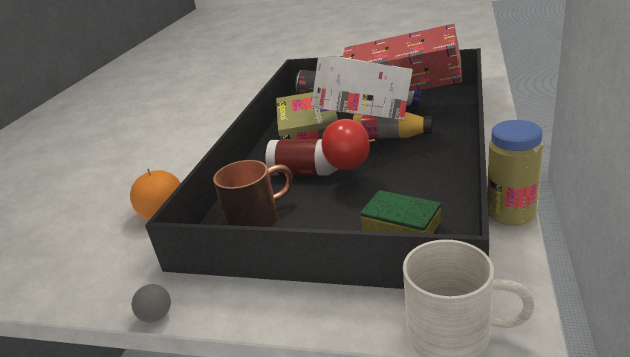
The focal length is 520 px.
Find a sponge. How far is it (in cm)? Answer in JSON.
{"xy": [400, 214], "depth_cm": 64.1}
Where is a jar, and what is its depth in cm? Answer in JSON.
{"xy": [514, 172], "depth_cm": 60.4}
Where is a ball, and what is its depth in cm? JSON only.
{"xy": [151, 303], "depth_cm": 56.9}
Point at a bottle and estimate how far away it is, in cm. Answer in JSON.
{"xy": [299, 157], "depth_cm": 78.9}
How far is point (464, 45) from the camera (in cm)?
126.1
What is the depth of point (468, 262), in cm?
51.5
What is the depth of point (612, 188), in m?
1.266
